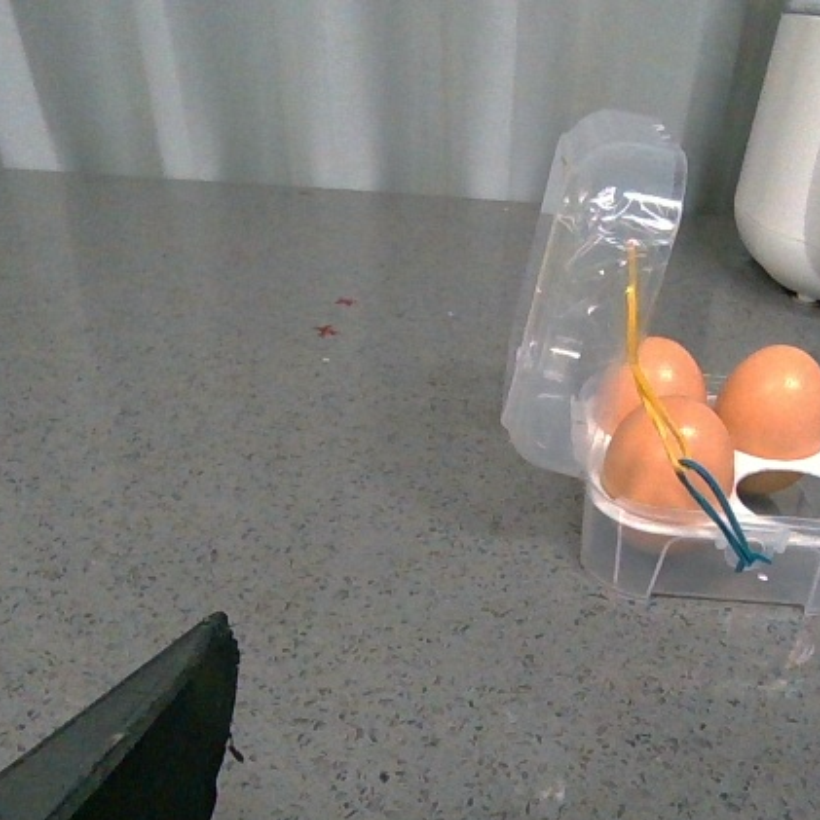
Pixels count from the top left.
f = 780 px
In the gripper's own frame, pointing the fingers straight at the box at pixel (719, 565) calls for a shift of 6.6 cm right and 7.6 cm down.
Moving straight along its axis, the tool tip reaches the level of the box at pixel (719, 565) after 12.0 cm.
